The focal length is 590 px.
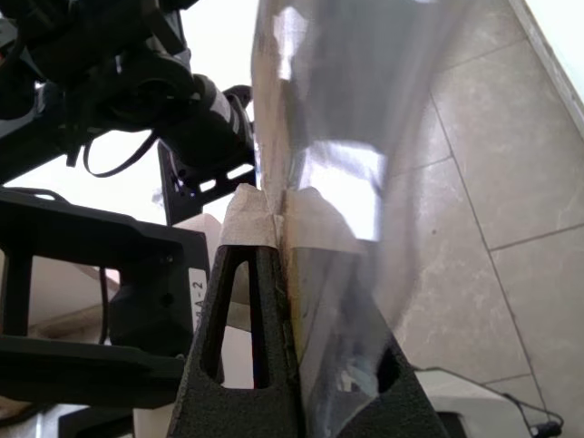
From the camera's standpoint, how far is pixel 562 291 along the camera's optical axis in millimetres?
1380

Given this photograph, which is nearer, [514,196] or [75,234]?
[75,234]

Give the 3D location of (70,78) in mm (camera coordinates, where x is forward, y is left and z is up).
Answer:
(526, 204, 130)

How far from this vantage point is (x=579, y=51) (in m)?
1.381

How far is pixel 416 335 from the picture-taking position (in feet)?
4.772

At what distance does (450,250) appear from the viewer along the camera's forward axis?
152.8cm

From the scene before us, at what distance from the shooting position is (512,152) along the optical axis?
1.594m

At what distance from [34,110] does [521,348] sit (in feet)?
3.809

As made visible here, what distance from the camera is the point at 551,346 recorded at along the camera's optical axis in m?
1.333

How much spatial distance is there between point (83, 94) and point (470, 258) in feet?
3.830

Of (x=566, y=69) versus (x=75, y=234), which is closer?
(x=75, y=234)

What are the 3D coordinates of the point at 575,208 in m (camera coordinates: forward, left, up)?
(1.463, -0.655, 0.027)

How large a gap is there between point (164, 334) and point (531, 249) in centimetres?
131.0

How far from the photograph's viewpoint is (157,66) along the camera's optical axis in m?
0.527

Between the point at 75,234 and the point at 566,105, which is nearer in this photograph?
the point at 75,234

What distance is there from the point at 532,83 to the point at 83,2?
144.0 centimetres

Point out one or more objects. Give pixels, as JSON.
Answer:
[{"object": "glossy inspection card", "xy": [343, 84]}]

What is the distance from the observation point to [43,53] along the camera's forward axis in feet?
1.650
